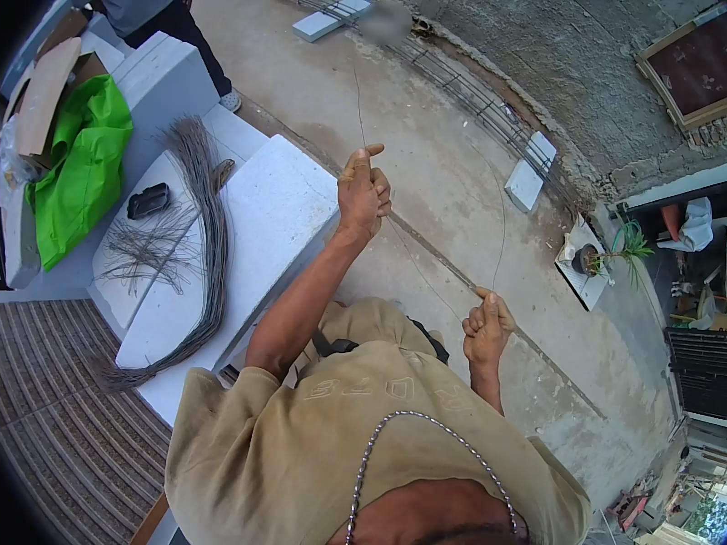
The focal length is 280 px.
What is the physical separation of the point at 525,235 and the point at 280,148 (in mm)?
1551

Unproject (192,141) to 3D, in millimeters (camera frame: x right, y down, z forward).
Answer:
(-348, -256, 437)

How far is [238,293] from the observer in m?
0.447

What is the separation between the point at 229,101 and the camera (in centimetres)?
119.9

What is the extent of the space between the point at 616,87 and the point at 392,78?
134.4cm

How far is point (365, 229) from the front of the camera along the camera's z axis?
0.353 meters

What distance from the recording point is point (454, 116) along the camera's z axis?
1.464 m

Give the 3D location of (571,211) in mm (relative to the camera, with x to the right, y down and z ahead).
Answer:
(1456, -436, 1544)

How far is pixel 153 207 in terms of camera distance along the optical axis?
1.397 ft

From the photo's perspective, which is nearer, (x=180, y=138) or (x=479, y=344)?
(x=479, y=344)

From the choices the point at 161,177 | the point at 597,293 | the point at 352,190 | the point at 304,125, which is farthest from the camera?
the point at 597,293

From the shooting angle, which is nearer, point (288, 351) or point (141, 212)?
point (288, 351)

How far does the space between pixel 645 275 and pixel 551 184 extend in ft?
4.169

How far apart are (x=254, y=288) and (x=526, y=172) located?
65.22 inches

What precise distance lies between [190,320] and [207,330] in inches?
1.74

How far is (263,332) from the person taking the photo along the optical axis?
337 millimetres

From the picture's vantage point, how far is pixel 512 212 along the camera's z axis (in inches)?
58.44

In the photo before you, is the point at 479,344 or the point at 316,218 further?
the point at 316,218

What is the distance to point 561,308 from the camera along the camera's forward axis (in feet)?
5.029

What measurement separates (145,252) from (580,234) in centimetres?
216.0

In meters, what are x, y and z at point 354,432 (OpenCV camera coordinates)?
(-0.009, 0.118, 0.183)

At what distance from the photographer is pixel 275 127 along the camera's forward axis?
4.379ft

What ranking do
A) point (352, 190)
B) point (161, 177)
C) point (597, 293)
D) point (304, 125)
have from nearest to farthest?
point (352, 190)
point (161, 177)
point (304, 125)
point (597, 293)
